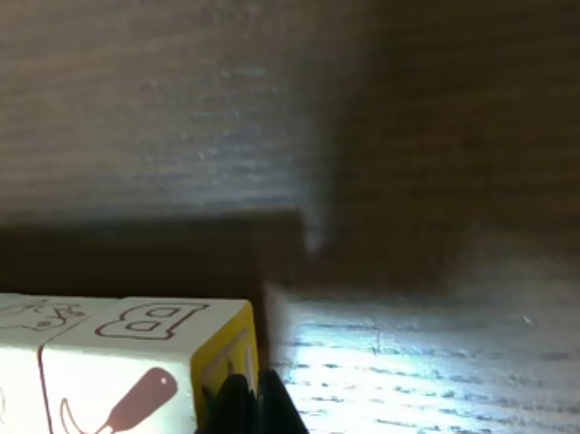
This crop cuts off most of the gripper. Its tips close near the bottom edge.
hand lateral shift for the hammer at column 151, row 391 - Left: 1.4 cm
